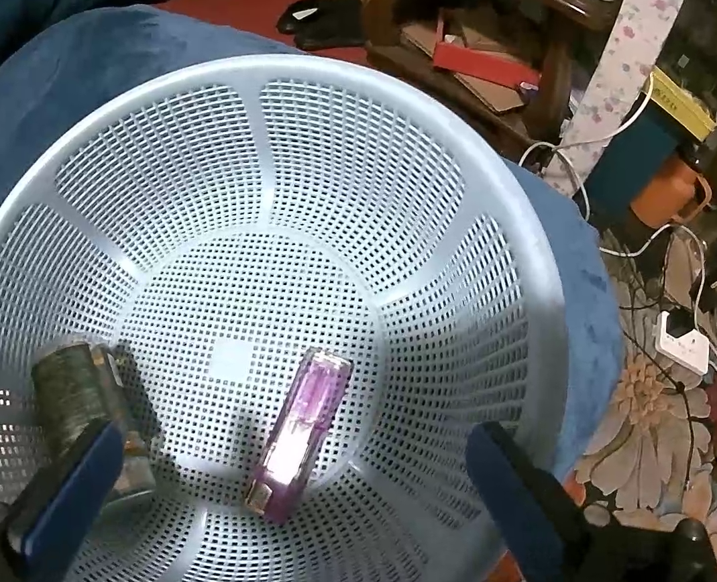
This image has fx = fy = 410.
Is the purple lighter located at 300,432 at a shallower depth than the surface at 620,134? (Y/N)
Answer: Y.
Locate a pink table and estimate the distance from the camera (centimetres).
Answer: Not in the image.
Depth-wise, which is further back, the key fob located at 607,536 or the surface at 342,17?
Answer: Not in frame.
